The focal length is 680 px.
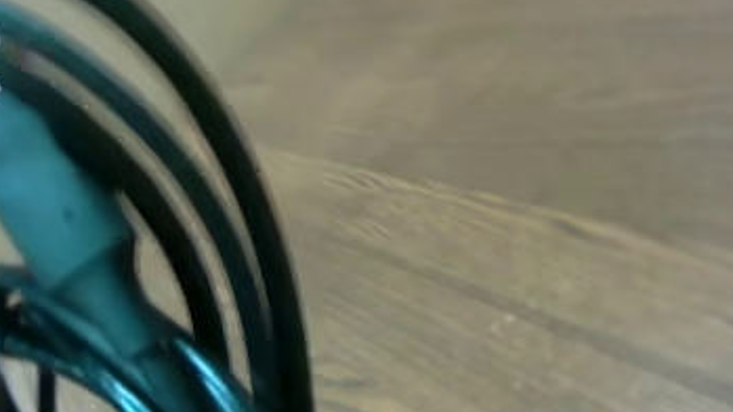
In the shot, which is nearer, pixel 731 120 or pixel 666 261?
pixel 666 261

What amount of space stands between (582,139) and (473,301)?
152 mm

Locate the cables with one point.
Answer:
(202, 194)

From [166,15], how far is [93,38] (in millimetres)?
121

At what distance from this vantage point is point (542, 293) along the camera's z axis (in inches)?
16.49

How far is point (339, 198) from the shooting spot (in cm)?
61.3

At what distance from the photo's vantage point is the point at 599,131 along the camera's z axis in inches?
19.64

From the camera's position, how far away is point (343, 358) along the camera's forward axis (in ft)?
1.522

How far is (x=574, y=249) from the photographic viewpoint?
0.431m

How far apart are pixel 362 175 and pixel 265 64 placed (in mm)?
421

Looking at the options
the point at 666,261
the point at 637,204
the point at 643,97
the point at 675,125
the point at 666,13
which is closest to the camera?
the point at 666,261

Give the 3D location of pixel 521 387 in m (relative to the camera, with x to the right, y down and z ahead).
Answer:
(0.084, 0.099, 0.379)

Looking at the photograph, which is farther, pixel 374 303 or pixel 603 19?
pixel 603 19

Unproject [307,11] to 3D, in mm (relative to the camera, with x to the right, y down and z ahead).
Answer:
(-92, -300, 1053)

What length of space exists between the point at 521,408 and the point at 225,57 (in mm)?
831

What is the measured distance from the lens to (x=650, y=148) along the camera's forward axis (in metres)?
0.461

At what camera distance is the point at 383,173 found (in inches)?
23.91

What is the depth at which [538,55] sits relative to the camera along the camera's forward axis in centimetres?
61.3
